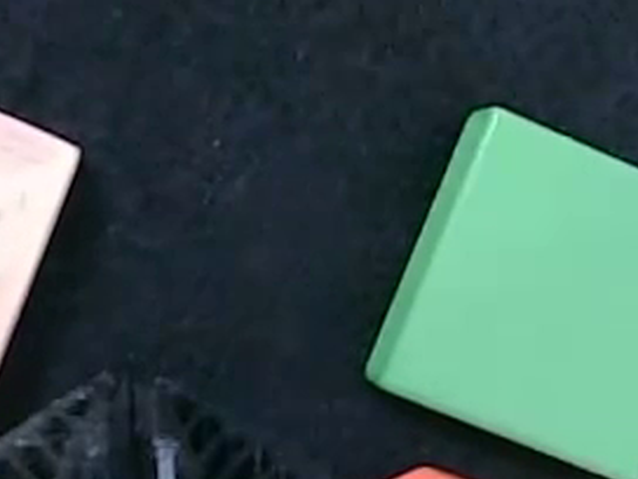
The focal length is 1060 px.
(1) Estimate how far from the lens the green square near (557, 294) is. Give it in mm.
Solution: About 130 mm
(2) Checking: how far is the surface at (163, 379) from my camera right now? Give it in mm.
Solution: About 126 mm
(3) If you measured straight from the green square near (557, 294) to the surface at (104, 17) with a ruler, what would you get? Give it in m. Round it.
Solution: About 0.06 m
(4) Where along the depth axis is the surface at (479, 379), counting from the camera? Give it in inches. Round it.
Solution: About 5 in
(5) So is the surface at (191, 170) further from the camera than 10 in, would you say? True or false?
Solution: False
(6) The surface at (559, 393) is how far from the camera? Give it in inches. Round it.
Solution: About 5 in
